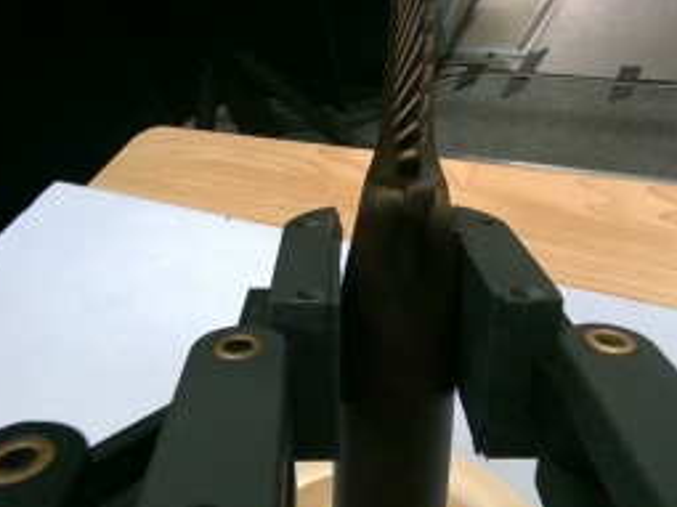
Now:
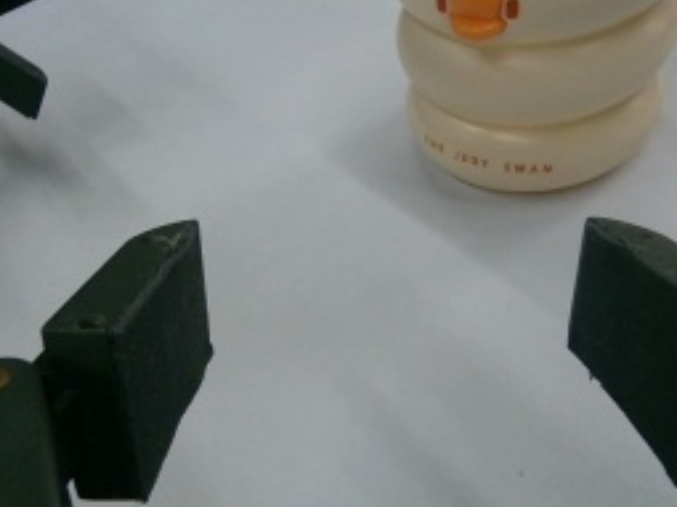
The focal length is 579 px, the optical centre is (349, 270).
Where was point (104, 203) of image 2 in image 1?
out of view
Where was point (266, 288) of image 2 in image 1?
out of view
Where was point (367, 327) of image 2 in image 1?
out of view
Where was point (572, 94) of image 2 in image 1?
out of view
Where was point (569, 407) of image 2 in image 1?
out of view
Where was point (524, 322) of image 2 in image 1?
out of view
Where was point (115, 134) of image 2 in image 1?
out of view
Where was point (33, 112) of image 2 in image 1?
out of view
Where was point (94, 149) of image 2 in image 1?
out of view
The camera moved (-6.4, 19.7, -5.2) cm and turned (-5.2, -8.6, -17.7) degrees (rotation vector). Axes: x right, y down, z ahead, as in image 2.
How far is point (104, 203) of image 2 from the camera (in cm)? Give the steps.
Same point in image 1: out of view, so can't triangulate
Depth by eye ≈ 28.6 cm
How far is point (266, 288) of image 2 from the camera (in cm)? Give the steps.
Same point in image 1: out of view, so can't triangulate
Depth by eye ≈ 22.9 cm
